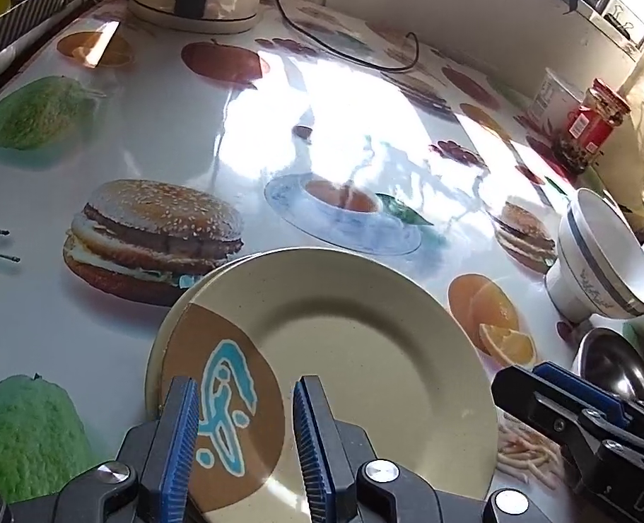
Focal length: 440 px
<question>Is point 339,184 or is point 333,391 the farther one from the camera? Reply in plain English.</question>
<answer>In terms of distance to the camera, between point 339,184 and point 333,391 the larger belongs to point 339,184.</answer>
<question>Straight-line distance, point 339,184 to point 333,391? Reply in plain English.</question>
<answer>Straight-line distance, point 339,184 to point 333,391: 6.5 in.</answer>
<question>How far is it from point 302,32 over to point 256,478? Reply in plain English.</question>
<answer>The estimated distance from point 256,478 to point 302,32 is 19.1 in.</answer>
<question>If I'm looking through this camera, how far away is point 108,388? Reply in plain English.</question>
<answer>The camera sees point 108,388 at a depth of 6.3 in.</answer>
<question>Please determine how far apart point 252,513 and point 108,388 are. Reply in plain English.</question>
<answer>Straight-line distance, point 252,513 to point 108,388: 3.2 in.</answer>
